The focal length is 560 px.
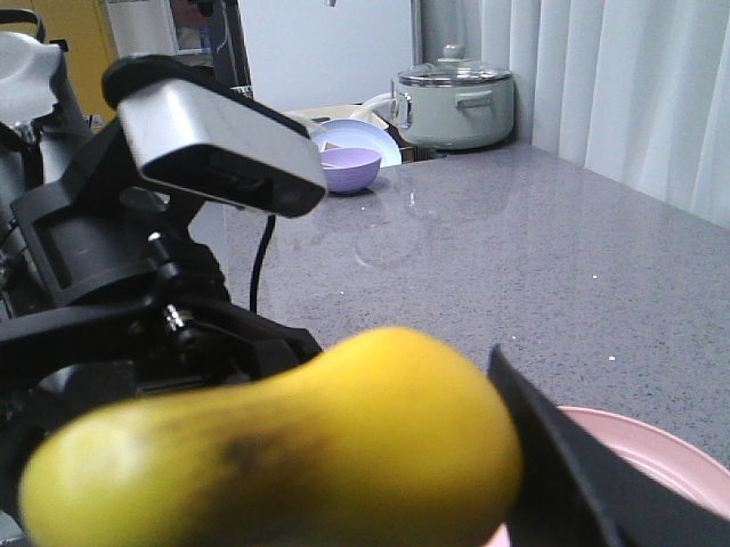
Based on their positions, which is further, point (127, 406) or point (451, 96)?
point (451, 96)

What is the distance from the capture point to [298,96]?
5.533 ft

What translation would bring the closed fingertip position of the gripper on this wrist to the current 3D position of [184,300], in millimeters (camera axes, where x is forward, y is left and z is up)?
(60, 58, 19)

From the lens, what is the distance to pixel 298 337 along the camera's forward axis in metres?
0.228

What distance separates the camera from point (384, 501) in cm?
7.0

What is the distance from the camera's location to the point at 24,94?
0.230m

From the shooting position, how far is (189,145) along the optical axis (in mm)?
154

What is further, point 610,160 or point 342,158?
point 342,158

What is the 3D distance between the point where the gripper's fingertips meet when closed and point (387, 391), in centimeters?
4.2

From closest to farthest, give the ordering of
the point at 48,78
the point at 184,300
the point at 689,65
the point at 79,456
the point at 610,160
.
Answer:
1. the point at 79,456
2. the point at 184,300
3. the point at 48,78
4. the point at 689,65
5. the point at 610,160

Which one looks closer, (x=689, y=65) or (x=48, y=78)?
(x=48, y=78)

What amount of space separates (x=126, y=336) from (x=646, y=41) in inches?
33.83

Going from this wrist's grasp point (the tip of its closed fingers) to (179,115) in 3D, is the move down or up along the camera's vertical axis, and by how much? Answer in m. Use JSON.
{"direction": "up", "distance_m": 0.072}

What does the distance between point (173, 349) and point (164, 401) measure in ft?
0.390

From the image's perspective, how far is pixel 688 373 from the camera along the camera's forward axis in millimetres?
479

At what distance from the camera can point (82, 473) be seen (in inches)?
2.40

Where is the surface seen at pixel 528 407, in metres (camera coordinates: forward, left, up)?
(0.085, -0.025, -0.022)

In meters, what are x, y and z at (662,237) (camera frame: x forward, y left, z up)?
(0.722, -0.383, 0.029)

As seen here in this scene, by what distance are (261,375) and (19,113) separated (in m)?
0.145

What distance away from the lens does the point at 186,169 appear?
0.162 metres

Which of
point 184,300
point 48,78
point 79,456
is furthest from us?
point 48,78

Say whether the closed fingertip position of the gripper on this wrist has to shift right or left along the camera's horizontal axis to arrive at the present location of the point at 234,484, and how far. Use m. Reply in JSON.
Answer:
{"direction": "left", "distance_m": 0.017}

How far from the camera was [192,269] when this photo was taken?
0.176 meters

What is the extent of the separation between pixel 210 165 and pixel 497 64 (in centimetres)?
118.5

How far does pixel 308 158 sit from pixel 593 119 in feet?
2.909

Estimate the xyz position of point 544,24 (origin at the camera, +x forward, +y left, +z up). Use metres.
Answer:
(1.028, -0.332, 0.428)

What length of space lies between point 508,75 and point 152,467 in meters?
1.195
